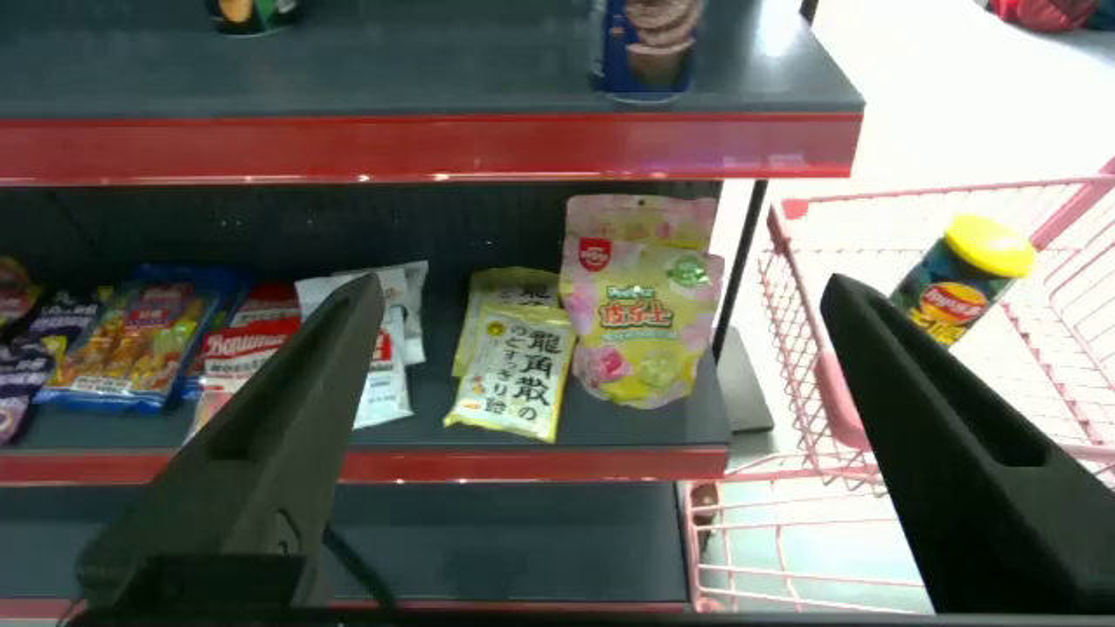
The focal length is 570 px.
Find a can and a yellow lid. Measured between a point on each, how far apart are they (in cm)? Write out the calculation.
Can: pixel (959, 281), depth ≈ 44.7 cm
Yellow lid: pixel (981, 241), depth ≈ 43.8 cm
Offset across the image ≈ 3.2 cm
Depth offset = 44.7 − 43.8 = 0.9 cm
Distance = √(offset across the image² + depth offset²) = √(3.2² + 0.9²) = 3.3 cm
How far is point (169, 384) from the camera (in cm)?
69.8
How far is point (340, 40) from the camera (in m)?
0.44
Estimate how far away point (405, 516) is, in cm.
101.0
